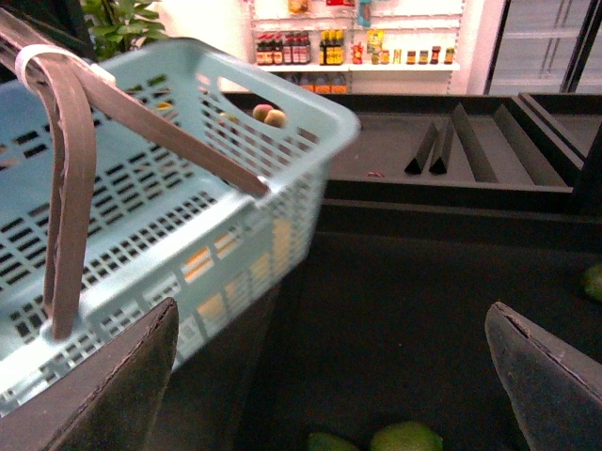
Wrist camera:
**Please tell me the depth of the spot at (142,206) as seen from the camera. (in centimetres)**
~48 centimetres

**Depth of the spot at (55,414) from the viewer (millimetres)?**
~61 millimetres

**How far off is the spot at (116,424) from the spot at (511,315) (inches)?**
~4 inches

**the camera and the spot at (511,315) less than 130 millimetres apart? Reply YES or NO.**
YES

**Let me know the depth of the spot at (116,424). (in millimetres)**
~71 millimetres

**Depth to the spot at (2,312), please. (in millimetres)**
~407 millimetres

